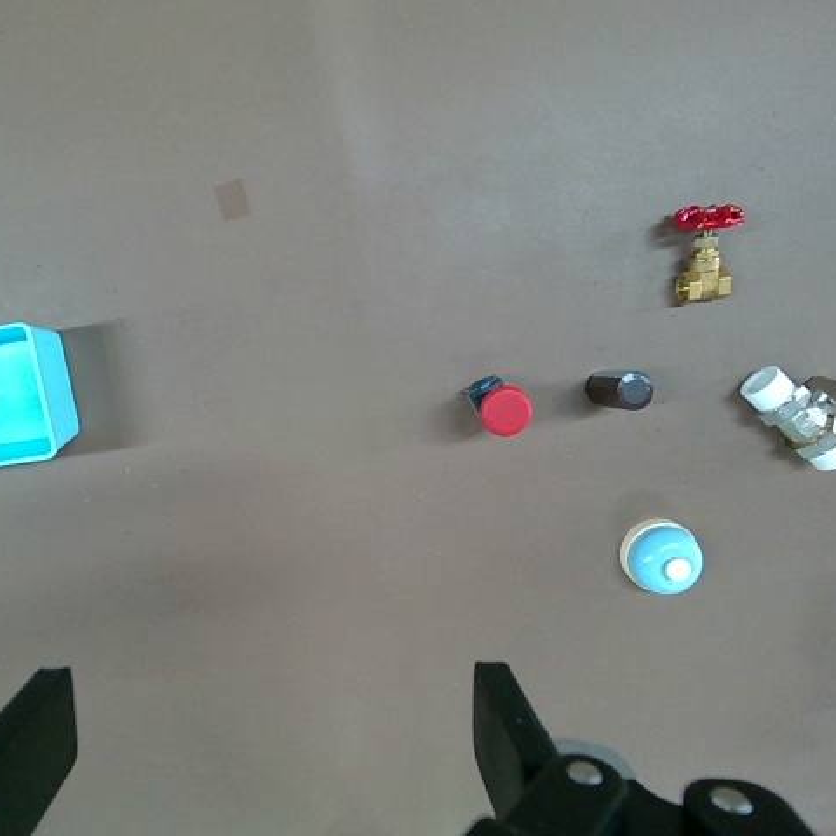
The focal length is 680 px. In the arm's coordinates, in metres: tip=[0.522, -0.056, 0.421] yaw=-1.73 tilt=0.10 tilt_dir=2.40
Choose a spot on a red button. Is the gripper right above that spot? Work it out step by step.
Red button: pixel (507, 408)
Spot straight below the gripper: (335, 413)
Offset right in the picture: about 0.131 m
Offset up in the picture: about 0.014 m
Picture right, in the arm's axes = (cos(yaw), sin(yaw)) = (cos(-1.73), sin(-1.73)) = (-0.159, -0.987)
Picture up, in the arm's axes = (-sin(yaw), cos(yaw)) = (0.987, -0.159)
Move = offset right * picture right + offset up * picture up = 0.131 * (-0.159, -0.987) + 0.014 * (0.987, -0.159) = (-0.007, -0.132) m
Goal = tip + move = (0.522, -0.056) + (-0.007, -0.132) = (0.515, -0.188) m
Length of the move = sqrt((-0.007)^2 + (-0.132)^2) = 0.132 m
Lined up (within 0.02 m)? 0.132 >= 0.02, so no
